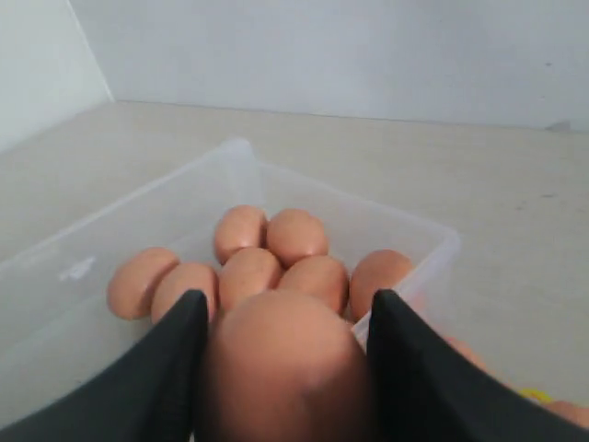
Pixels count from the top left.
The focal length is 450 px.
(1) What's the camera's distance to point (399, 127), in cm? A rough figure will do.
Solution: 54
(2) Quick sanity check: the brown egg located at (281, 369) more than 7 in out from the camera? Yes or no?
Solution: no
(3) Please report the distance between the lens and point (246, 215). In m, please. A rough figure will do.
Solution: 0.35
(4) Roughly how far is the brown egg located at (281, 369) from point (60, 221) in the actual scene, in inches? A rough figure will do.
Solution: 20
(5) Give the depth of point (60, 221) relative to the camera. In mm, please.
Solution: 515
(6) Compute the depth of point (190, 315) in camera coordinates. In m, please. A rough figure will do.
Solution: 0.10
